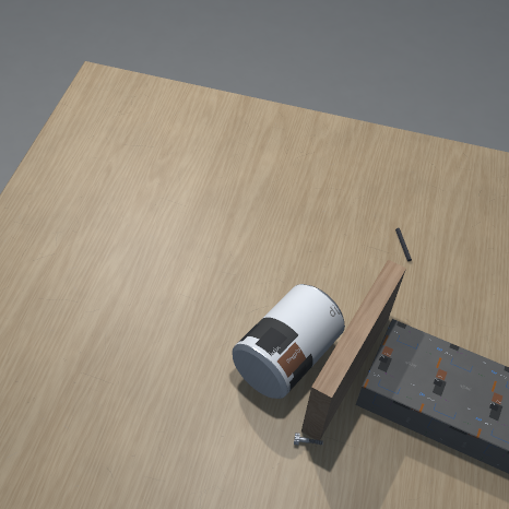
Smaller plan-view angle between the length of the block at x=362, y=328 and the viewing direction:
26 deg
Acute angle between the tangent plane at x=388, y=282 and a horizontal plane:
1 deg
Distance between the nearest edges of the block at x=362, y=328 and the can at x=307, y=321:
1 centimetre
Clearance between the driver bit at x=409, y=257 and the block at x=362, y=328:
9 centimetres
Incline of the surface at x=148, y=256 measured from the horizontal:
0 deg
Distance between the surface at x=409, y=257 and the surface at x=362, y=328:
21 centimetres
